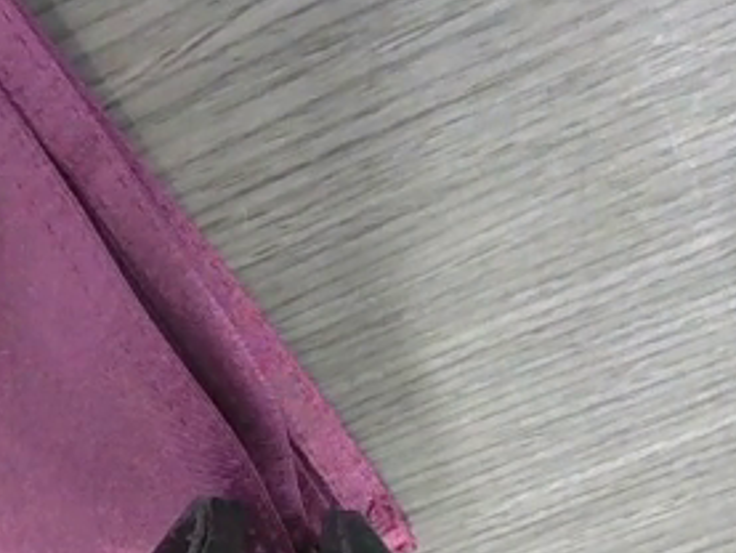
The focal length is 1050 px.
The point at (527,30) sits 5.6 inches from the camera.
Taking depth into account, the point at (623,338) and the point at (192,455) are 2.6 inches apart.
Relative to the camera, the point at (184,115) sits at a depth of 5.6 inches.
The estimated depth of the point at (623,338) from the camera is 6.2 inches.
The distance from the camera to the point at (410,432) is 6.3 inches.
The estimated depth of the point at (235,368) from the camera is 5.8 inches.
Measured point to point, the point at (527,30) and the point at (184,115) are 1.8 inches apart.
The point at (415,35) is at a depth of 5.6 inches.
